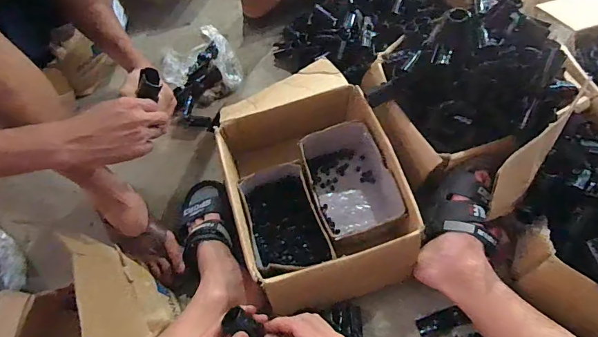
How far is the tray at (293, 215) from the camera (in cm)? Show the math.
Edges: (263, 169), (302, 268)
Actual size ≈ 19.2 cm
Apparent size = √((302 - 263)² + (268 - 169)²) = 106 px
Focal length ≈ 390 px
Depth = focal length · actual size / apparent size = 390 · 19.2 / 106 = 70.6 cm
